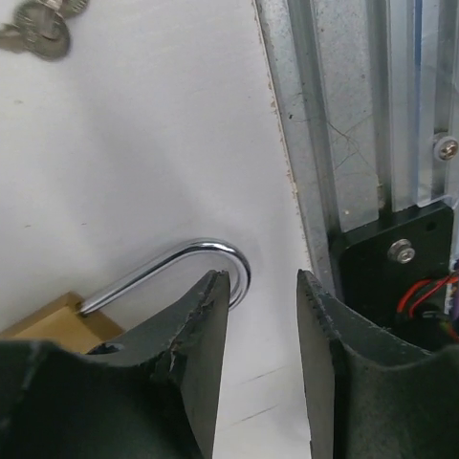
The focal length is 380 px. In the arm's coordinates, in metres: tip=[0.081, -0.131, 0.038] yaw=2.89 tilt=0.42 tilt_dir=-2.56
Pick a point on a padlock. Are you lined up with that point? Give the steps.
Padlock: pixel (66, 320)
Spot straight below the gripper: (244, 239)
Offset right in the image: about -0.081 m
Offset up in the image: about -0.020 m
Image right, in the arm's axes = (cos(yaw), sin(yaw)) = (cos(2.89), sin(2.89)) = (-0.969, 0.249)
Image up, in the arm's axes = (-sin(yaw), cos(yaw)) = (-0.249, -0.969)
Move = offset right * image right + offset up * image up = -0.081 * (-0.969, 0.249) + (-0.020) * (-0.249, -0.969) = (0.083, -0.001) m
Goal = tip + move = (0.081, -0.131) + (0.083, -0.001) = (0.164, -0.132) m
Length of the move = sqrt(0.083^2 + (-0.001)^2) = 0.083 m
Lined up (within 0.02 m)? 0.083 >= 0.02, so no
